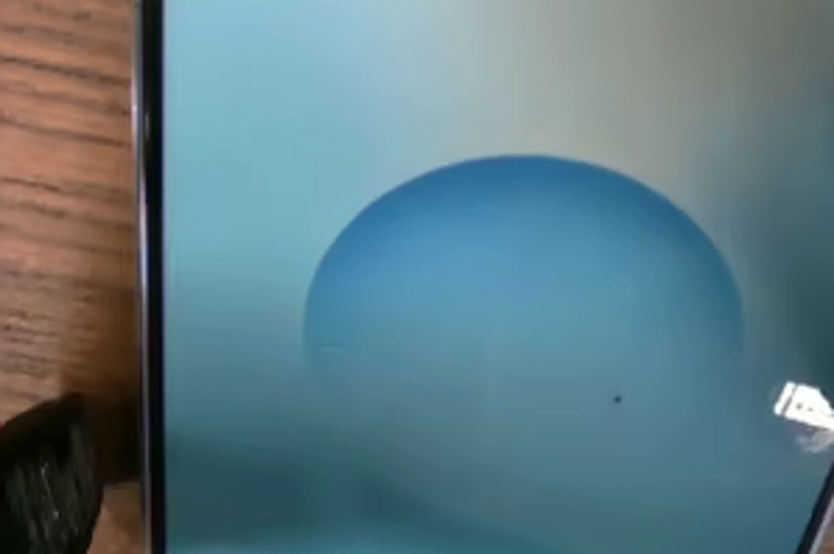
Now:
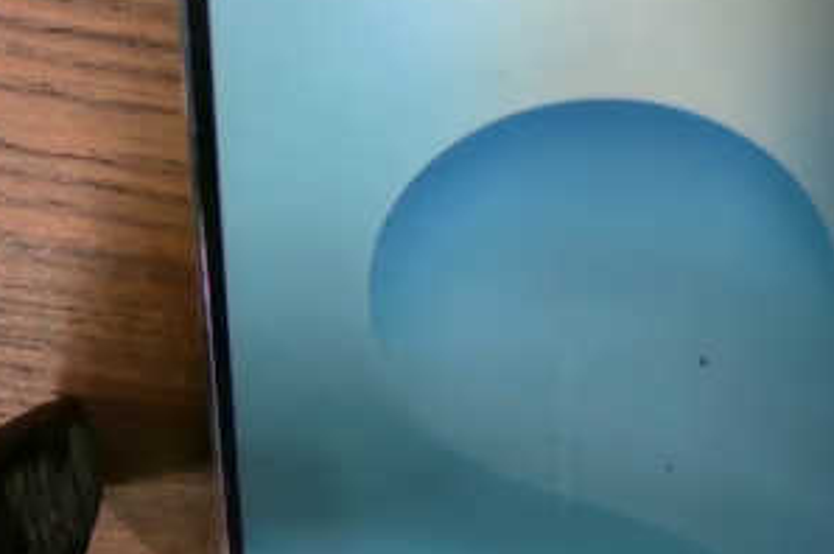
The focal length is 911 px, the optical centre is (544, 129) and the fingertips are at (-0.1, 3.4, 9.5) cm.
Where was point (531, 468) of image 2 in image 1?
[449, 493]
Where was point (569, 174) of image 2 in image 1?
[498, 221]
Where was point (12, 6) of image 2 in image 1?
out of view
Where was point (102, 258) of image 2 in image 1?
[38, 280]
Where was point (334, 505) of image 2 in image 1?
[270, 519]
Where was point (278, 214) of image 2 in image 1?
[221, 242]
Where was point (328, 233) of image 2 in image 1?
[269, 264]
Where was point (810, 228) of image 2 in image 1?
[720, 279]
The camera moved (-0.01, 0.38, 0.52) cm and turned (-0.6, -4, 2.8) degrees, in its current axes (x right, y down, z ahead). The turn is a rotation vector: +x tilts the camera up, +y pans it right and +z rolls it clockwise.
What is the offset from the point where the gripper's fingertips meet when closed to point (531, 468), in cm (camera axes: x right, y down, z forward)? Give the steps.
Match in image 1: (449, 493)
Lens distortion: small, but the parallax is too slight for a reliable depth
Depth ~ 8.9 cm
Right of the camera = (x - centre x) * depth / focal length = (531 - 544) * 8.9 / 911 = -0.1 cm
Down from the camera = (y - centre y) * depth / focal length = (468 - 129) * 8.9 / 911 = 3.3 cm
Offset = (right, down, depth) - fingertips = (-0.1, 3.3, 8.9) - (-0.1, 3.4, 9.5) = (0.0, -0.1, -0.6) cm
Would closing now pinch that exact spot? yes
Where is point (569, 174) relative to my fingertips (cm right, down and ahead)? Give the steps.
Match in image 1: (498, 221)
Lens distortion: small
Without the rotation = (498, 221) rotated by (0.6, 4, -2.8) degrees = (566, 212)
Disparity in y = 212 - 174 = 38 px
Pixels from centre = 212 - 129 = 83 px
Depth = (focal length * move down - pixels from centre * move ahead) / disparity = (911 * 0.38 - 83 * 0.52) / 38 = (346.18 - 43.16) / 38 = 303.02 / 38 = 8.0 cm
Right of the camera = (x - centre x) * depth / focal length = (569 - 544) * 8.0 / 911 = 0.2 cm
Down from the camera = (y - centre y) * depth / focal length = (174 - 129) * 8.0 / 911 = 0.4 cm
Offset = (right, down, depth) - fingertips = (0.2, 0.4, 8.0) - (-0.1, 3.4, 9.5) = (0.3, -3.0, -1.5) cm
Would closing now pinch that exact spot? no
